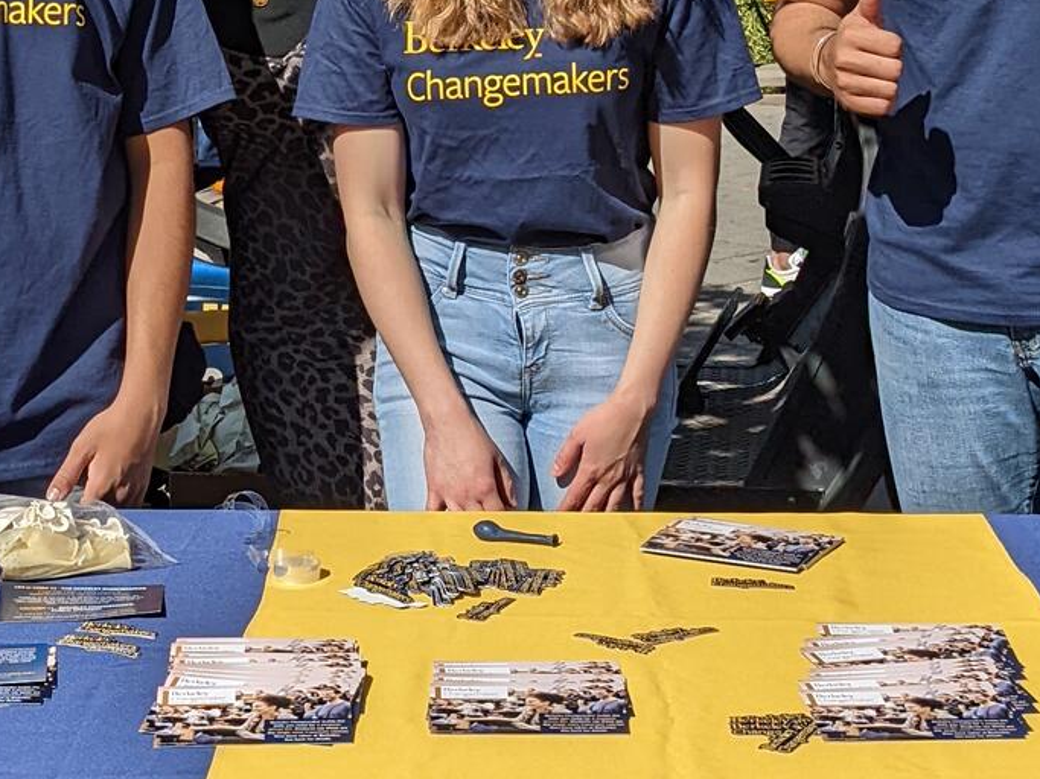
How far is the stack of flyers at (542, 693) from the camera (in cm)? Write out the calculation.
Opposite edges: (427, 700), (631, 700)
Real size ≈ 19.4 cm
Size in the image = 631 - 427 = 204 px
Focal length ≈ 2080 px
Distance from the camera = focal length × real size / size in the image = 2080 × 19.4 / 204 = 197.8 cm
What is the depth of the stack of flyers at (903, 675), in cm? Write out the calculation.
Opposite edges: (800, 691), (1029, 691)
Real size ≈ 21.9 cm
Size in the image = 1029 - 800 = 229 px
Distance from the camera = focal length × real size / size in the image = 2080 × 21.9 / 229 = 198.9 cm
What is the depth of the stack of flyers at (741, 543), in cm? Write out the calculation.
Opposite edges: (653, 532), (826, 557)
Real size ≈ 20.3 cm
Size in the image = √((826 - 653)² + (557 - 532)²) = 175 px
Distance from the camera = focal length × real size / size in the image = 2080 × 20.3 / 175 = 241.3 cm
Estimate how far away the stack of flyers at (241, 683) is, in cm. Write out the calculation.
Opposite edges: (156, 691), (365, 691)
Real size ≈ 19.8 cm
Size in the image = 365 - 156 = 209 px
Distance from the camera = focal length × real size / size in the image = 2080 × 19.8 / 209 = 197.1 cm
